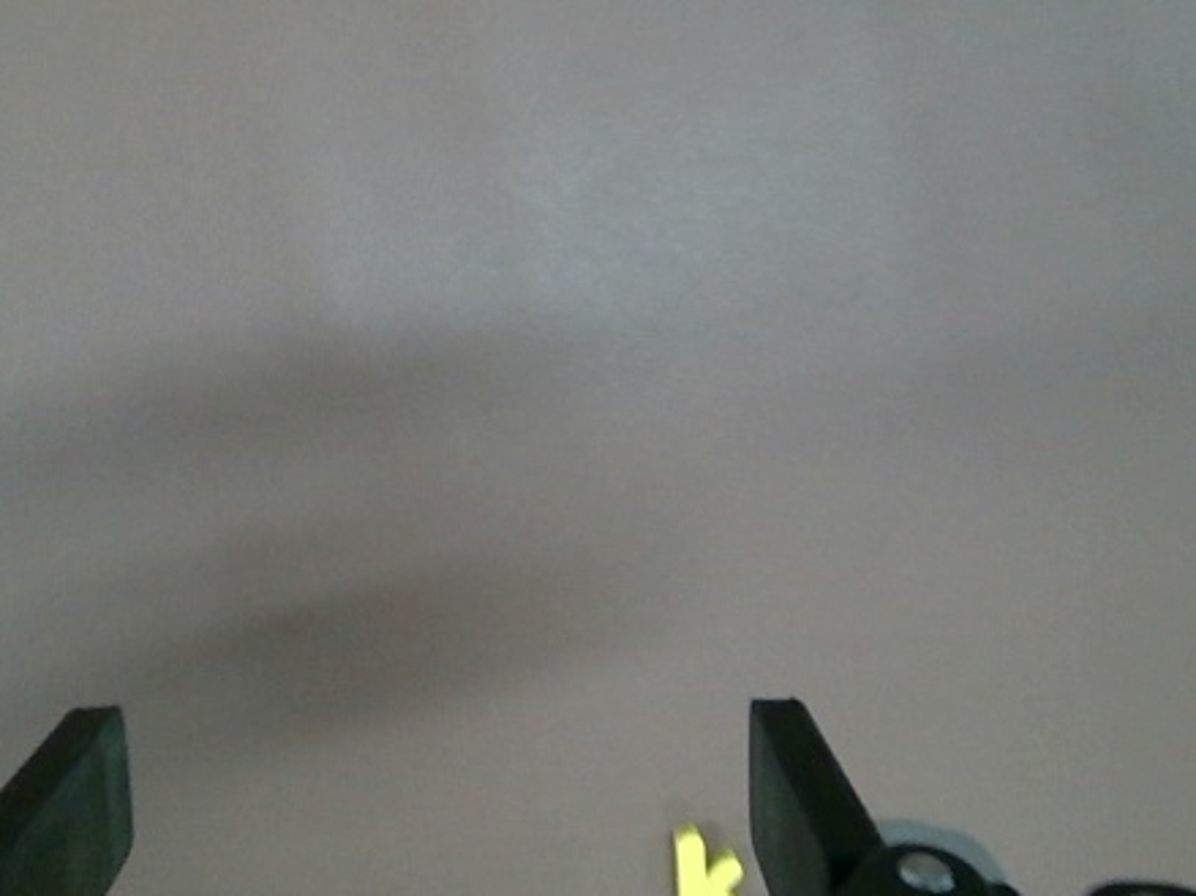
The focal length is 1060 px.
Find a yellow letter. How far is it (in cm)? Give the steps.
Position in the image: (706, 881)
Edges: (677, 883), (742, 876)
Size in pixels = sqrt((742 - 677)**2 + (883 - 876)**2) = 65 px
Physical size ~ 2.1 cm
Distance = focal length * physical size / size in pixels = 1060 * 2.1 / 65 = 34.2 cm
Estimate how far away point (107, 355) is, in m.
0.327
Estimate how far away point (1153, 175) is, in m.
0.346
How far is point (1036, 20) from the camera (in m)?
0.343
